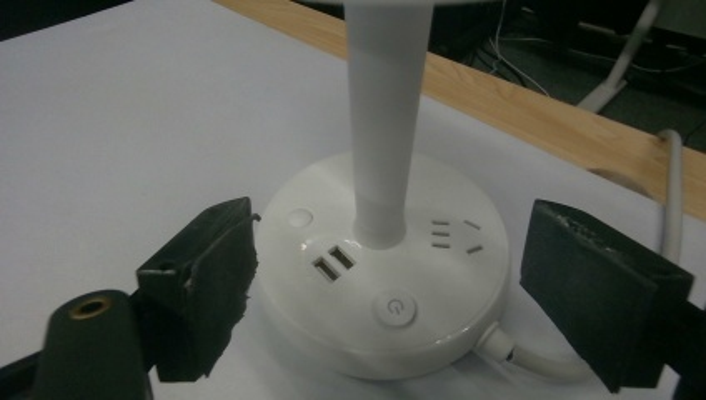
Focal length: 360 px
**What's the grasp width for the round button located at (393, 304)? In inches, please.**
0.6 in

